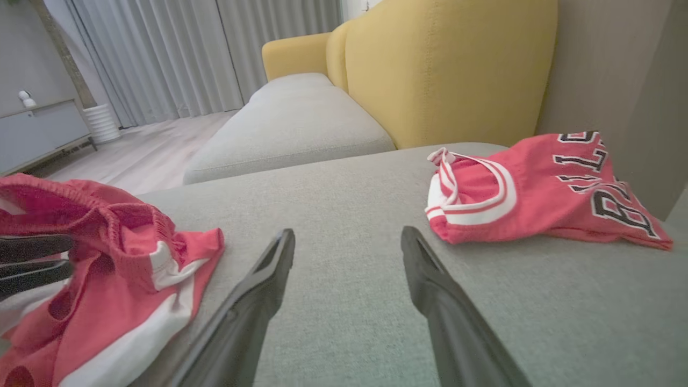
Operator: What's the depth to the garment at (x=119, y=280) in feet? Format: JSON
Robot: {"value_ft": 0.7}
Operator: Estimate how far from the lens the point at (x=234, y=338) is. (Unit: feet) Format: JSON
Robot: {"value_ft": 0.2}
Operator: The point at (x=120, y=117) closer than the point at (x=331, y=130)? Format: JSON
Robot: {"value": false}
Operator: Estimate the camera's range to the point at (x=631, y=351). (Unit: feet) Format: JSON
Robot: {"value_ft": 0.5}
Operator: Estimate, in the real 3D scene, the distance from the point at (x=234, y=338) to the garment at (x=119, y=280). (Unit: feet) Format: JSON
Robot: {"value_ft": 0.7}
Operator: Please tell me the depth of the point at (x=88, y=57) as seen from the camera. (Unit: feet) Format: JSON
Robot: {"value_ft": 9.4}
